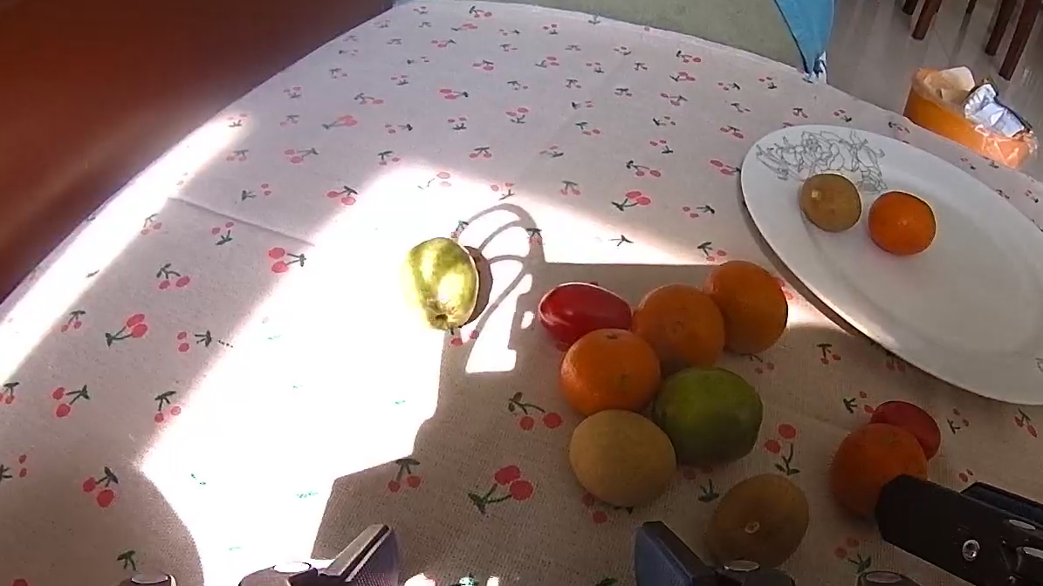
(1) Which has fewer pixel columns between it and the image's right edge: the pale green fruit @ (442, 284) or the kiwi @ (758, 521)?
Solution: the kiwi
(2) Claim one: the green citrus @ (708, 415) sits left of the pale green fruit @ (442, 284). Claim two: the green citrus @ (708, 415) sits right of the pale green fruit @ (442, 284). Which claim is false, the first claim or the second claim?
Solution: the first claim
